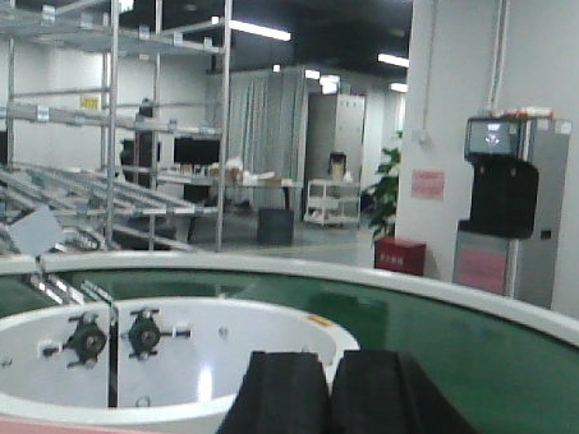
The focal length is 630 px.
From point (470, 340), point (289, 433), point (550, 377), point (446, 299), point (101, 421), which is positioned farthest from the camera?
point (446, 299)

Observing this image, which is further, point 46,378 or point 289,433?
point 46,378

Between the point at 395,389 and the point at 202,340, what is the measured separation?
1205 millimetres

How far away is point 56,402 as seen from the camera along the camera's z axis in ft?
3.72

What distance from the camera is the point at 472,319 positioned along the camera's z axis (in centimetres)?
138.6

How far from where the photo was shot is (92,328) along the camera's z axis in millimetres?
1180

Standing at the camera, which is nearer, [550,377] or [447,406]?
[447,406]

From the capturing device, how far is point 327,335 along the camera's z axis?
1.11 m

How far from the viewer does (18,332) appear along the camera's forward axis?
3.533 feet

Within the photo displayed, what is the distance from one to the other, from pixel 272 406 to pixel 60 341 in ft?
3.73

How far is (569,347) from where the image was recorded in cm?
121.2

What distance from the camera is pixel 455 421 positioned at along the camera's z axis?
0.315 ft

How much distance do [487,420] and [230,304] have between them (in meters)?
0.58

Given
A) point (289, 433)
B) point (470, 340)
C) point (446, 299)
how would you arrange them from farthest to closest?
point (446, 299) > point (470, 340) > point (289, 433)

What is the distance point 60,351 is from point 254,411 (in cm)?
113.7

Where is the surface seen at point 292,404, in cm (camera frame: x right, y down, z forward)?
(0.0, 3.0, 10.0)

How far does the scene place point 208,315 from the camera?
4.198ft

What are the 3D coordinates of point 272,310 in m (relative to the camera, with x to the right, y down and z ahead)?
(-0.033, 0.185, 1.247)

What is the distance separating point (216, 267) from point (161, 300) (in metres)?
0.48

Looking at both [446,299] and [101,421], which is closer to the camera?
[101,421]

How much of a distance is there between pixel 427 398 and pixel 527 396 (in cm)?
95.7

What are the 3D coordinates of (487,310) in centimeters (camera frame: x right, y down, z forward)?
(46.1, 22.0, 145.4)

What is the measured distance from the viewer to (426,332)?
1279 millimetres
